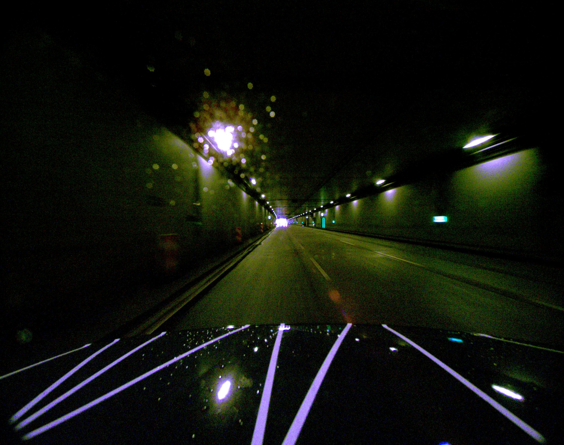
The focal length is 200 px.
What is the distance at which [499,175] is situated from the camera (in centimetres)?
845

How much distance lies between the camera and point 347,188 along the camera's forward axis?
22917mm

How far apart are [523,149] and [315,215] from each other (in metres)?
50.5

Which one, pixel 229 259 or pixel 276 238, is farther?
pixel 276 238

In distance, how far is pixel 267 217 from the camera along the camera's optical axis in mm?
40231

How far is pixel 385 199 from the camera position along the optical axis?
18.1 meters

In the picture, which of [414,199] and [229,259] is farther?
[414,199]

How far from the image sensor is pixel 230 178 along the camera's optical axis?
12339 mm

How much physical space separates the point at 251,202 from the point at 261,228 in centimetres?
822

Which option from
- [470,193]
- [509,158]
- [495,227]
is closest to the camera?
[509,158]

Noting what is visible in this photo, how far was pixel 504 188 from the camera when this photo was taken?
27.1 feet

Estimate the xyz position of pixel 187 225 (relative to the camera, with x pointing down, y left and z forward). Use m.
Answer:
(0.04, 3.21, 6.65)

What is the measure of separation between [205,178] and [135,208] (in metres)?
4.20

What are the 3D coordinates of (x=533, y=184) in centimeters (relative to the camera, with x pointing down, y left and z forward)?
(-148, -923, 729)

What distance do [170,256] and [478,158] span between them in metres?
13.4

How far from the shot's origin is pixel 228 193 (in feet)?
38.7

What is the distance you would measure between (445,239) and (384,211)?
23.5ft

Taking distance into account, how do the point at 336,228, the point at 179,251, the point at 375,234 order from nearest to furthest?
the point at 179,251 → the point at 375,234 → the point at 336,228

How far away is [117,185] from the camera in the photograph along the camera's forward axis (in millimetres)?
3928

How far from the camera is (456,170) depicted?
10.5 m

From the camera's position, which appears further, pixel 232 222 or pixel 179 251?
pixel 232 222

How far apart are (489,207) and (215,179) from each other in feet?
41.5

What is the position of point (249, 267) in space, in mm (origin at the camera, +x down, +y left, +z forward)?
(1630, 1287, 7585)
